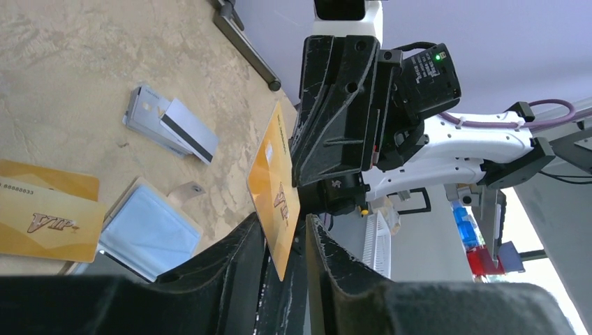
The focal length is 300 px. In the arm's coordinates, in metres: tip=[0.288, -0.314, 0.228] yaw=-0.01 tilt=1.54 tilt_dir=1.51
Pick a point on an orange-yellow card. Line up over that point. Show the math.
Orange-yellow card: pixel (274, 195)
Where the gripper would land: (74, 291)
Error right in the picture ≈ -0.012 m, after correcting for the viewing angle (in raw pixels, the point is right of the landing spot)
Error up in the picture ≈ 0.007 m
Picture right, in the arm's axes = (cos(yaw), sin(yaw)) = (cos(-0.01), sin(-0.01)) = (1.000, -0.010)
Picture up, in the arm's axes = (-sin(yaw), cos(yaw)) = (0.010, 1.000)
Move = error right * picture right + error up * picture up = -0.012 * (1.000, -0.010) + 0.007 * (0.010, 1.000) = (-0.012, 0.007) m
New position = tip + move = (0.288, -0.314) + (-0.012, 0.007) = (0.276, -0.307) m
Distance to move = sqrt((-0.012)^2 + 0.007^2) = 0.014 m
Already lined up (within 0.02 m)? 0.014 < 0.02, so yes
